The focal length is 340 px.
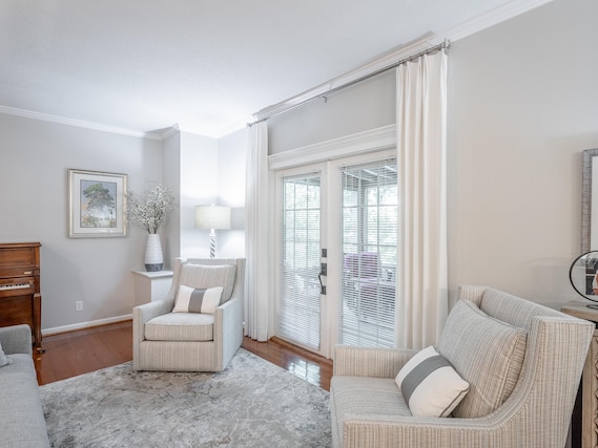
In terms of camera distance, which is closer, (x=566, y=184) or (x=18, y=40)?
(x=566, y=184)

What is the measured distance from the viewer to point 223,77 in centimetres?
300

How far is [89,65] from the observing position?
2808 millimetres

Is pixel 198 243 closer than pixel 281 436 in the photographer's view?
No

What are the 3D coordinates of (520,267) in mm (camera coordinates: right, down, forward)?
(1344, 261, 2015)

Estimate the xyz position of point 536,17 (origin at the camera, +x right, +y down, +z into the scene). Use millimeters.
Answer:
(1395, -1215, 1950)

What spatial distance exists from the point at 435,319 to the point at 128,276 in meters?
4.03

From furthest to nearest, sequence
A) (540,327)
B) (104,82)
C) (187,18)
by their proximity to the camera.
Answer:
(104,82) → (187,18) → (540,327)

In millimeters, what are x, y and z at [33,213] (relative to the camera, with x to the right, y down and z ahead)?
(-3047, -121, 4006)

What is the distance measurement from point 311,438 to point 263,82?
2.81m

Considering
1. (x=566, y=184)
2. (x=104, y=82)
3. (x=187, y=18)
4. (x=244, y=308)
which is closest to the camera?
(x=566, y=184)

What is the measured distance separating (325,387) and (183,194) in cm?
297

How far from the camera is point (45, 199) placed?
13.4 feet

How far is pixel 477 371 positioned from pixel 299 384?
5.53ft

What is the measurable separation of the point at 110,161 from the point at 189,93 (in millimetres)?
1848

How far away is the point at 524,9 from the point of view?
1.98m

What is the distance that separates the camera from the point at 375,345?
2896mm

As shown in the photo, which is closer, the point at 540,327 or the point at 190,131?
the point at 540,327

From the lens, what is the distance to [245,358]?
3273 millimetres

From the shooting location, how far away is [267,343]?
12.3ft

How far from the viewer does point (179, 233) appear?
177 inches

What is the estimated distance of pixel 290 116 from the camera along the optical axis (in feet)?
11.8

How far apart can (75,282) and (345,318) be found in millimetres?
3364
